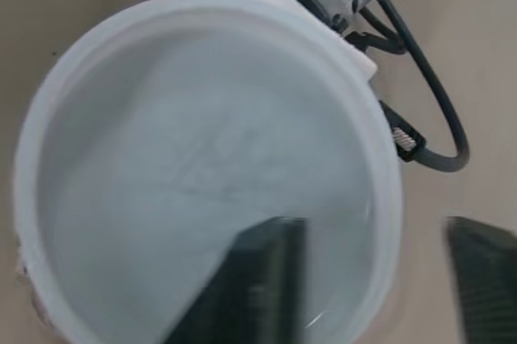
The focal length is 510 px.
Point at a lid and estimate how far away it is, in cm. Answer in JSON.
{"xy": [203, 165], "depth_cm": 10.4}
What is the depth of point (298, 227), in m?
0.086
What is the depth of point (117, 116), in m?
0.095
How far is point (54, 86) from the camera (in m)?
0.083
